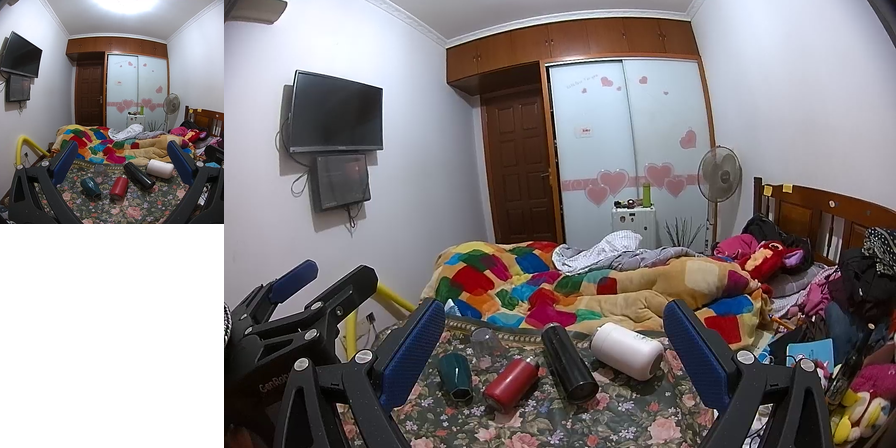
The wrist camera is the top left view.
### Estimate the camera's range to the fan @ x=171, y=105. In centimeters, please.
About 178.2 cm.

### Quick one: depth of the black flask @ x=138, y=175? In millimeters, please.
It's 405 mm away.

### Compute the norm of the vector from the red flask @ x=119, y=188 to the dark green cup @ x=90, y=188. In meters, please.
Estimated: 0.115 m.

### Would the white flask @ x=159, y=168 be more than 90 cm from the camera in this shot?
No

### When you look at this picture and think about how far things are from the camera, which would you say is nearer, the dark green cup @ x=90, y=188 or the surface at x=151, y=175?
The dark green cup @ x=90, y=188 is closer to the camera.

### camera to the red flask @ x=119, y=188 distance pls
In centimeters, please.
34.3 cm.

